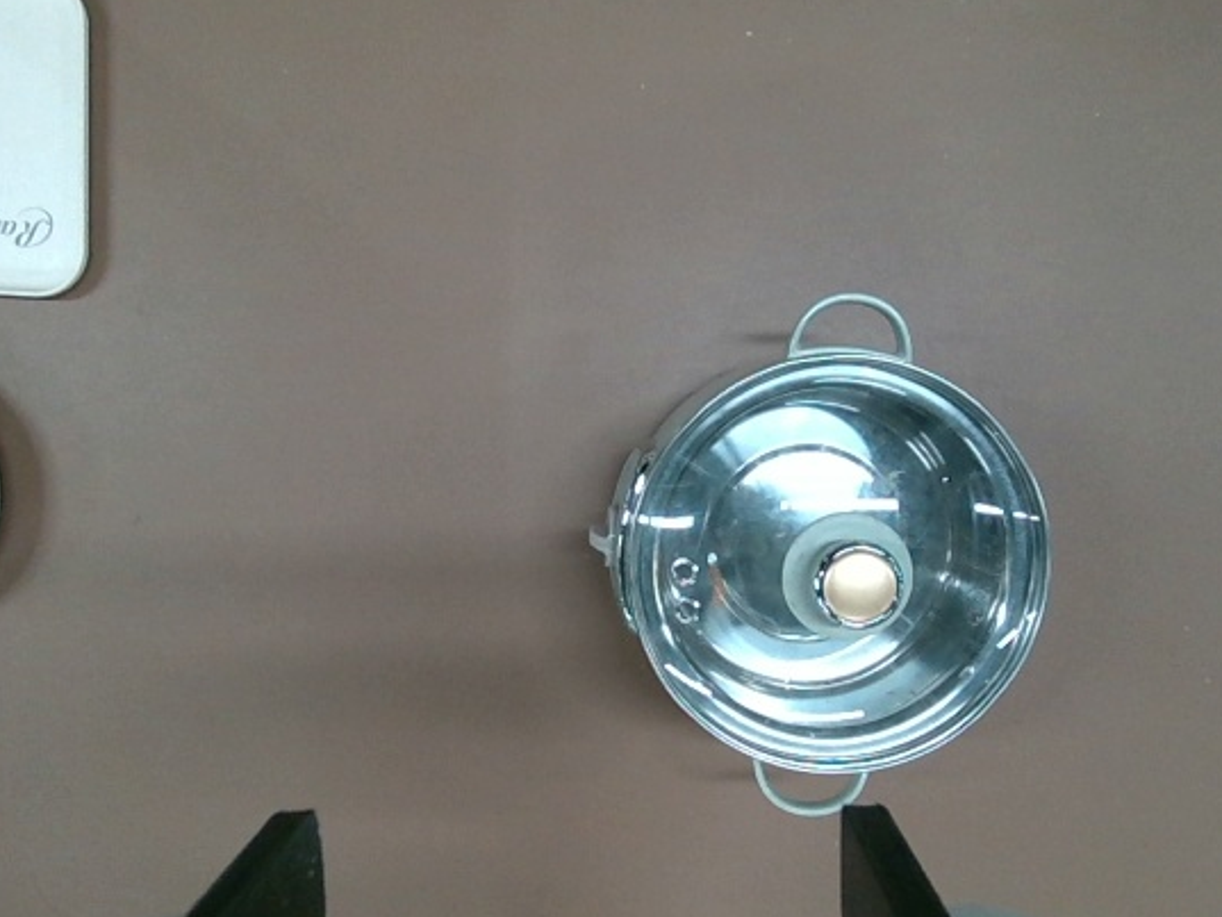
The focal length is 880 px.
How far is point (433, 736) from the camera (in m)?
0.645
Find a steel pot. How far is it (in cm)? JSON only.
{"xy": [824, 538], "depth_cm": 47.1}
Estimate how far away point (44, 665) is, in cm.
64.1
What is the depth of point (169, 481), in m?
0.629
